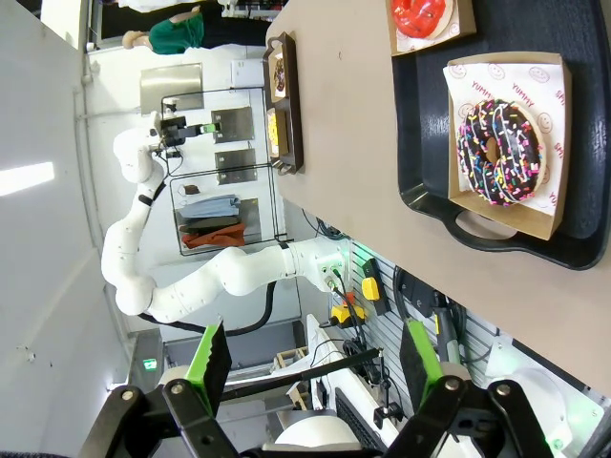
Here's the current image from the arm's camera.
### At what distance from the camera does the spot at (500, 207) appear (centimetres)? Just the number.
29.2

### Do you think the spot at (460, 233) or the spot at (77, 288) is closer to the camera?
spot at (460, 233)

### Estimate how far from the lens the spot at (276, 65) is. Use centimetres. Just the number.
86.8

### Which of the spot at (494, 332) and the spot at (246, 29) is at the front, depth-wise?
spot at (494, 332)

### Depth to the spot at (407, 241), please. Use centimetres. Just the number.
49.9

